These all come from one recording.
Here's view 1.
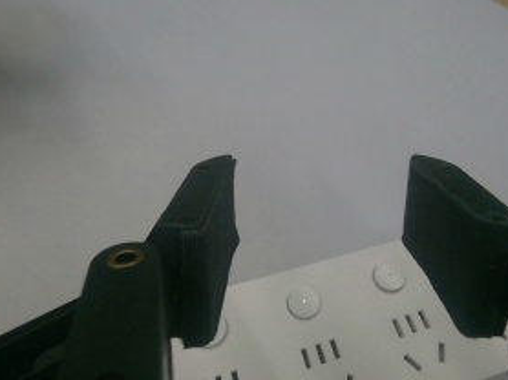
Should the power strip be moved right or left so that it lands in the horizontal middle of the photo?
left
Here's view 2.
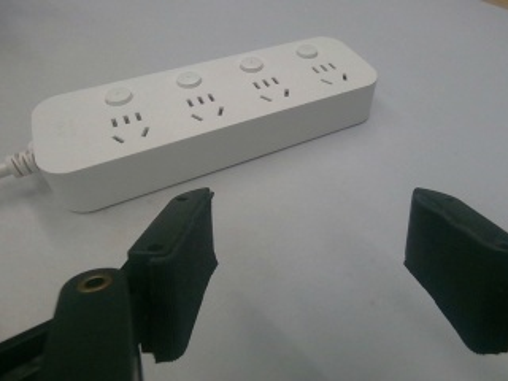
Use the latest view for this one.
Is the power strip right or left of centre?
left
